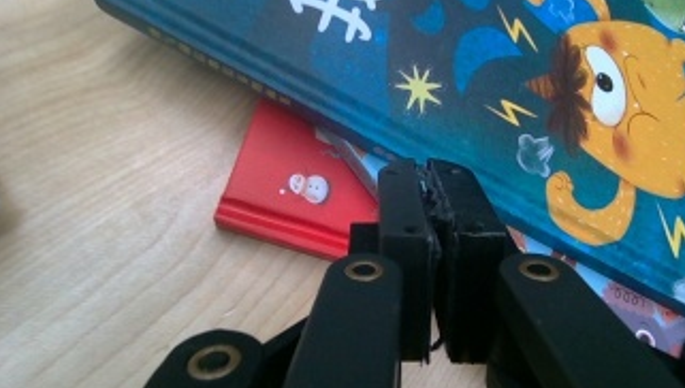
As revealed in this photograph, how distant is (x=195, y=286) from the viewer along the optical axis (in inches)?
5.89

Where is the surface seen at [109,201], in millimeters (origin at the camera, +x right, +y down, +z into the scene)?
(-73, 2, 151)

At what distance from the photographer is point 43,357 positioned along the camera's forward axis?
136 mm

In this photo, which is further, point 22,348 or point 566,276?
point 22,348

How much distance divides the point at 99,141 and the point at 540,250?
0.152 metres

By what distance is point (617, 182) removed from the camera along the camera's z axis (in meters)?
0.165

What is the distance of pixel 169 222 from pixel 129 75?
0.054 metres

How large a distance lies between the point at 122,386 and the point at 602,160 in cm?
17.6

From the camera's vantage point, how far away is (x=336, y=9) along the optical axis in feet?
0.515

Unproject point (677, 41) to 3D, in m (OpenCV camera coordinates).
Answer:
(0.151, -0.069, 0.196)

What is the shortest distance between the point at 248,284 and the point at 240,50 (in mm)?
74

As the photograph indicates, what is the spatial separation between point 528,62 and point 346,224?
93mm

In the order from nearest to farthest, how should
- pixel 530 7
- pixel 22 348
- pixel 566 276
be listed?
pixel 566 276
pixel 22 348
pixel 530 7

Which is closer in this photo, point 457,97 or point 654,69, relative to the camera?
point 457,97

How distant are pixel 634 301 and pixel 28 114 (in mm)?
215

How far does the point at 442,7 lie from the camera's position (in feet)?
0.553

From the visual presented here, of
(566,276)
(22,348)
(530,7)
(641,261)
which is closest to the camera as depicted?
(566,276)

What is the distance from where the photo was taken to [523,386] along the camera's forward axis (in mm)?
71

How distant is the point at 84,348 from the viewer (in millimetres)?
138

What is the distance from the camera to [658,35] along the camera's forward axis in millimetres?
194

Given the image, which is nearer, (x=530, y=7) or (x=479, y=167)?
(x=479, y=167)

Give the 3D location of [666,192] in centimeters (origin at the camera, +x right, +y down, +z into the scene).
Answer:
(12.5, 0.0, 16.9)

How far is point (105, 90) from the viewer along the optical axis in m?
0.161
